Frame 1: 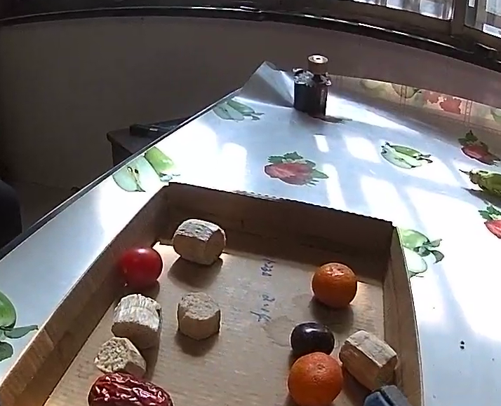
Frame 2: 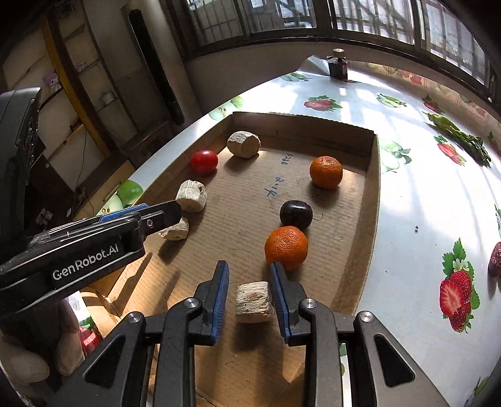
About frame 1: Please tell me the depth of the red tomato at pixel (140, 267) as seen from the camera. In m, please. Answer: 0.290
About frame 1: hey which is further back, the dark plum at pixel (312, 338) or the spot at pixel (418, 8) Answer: spot at pixel (418, 8)
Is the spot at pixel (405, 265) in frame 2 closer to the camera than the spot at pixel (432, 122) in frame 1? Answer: Yep
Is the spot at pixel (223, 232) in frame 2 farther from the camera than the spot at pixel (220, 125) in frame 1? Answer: Nope
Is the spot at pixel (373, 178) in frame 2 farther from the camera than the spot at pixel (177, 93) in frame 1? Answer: Nope
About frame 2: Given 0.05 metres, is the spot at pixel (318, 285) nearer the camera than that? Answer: Nope
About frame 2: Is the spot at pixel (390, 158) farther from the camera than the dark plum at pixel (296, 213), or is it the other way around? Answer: spot at pixel (390, 158)
